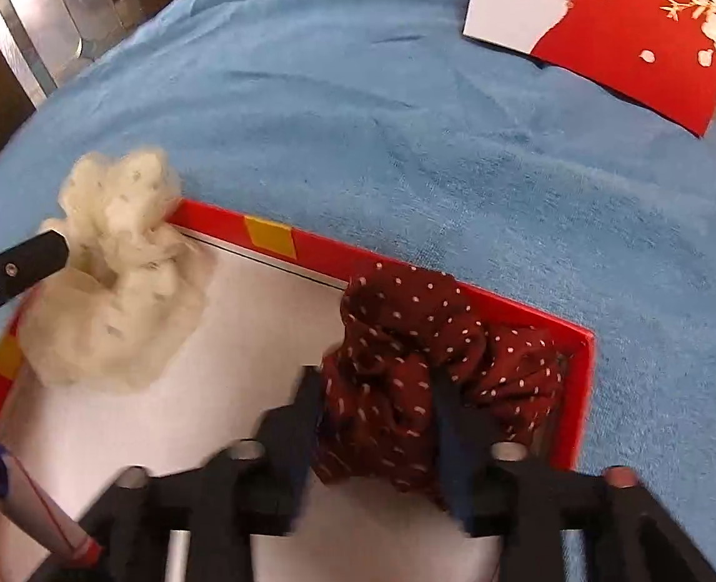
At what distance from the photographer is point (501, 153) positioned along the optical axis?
0.621 feet

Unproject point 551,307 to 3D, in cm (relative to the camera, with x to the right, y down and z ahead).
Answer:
(8.6, 0.8, 15.7)

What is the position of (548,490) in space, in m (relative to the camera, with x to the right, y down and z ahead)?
(0.037, 0.040, 0.062)

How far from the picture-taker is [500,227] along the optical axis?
0.179 metres

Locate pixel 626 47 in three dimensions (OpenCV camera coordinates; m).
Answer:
(0.216, -0.196, 0.206)

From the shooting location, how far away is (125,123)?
10.88 inches

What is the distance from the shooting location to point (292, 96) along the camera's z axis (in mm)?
249

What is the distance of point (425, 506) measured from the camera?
120 mm

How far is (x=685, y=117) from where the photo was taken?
8.10 inches

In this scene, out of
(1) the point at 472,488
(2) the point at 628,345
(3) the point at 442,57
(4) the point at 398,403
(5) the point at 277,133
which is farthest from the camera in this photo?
(3) the point at 442,57

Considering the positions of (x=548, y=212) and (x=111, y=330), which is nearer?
(x=111, y=330)

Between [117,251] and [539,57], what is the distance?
0.339 m

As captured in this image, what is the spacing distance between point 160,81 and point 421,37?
26.1cm

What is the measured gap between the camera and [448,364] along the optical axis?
0.110 m

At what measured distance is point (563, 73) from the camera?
24.9 cm

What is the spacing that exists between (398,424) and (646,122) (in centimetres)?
29.7

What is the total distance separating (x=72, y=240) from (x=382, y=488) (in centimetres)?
18.4

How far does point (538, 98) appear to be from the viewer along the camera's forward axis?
0.230 meters

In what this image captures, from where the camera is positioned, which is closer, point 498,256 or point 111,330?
point 111,330

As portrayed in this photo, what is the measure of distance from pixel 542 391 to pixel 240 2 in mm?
522

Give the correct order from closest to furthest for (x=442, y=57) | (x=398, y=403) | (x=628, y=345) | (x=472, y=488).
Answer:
(x=472, y=488), (x=398, y=403), (x=628, y=345), (x=442, y=57)

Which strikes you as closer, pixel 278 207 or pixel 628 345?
pixel 628 345

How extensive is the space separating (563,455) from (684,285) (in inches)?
4.87
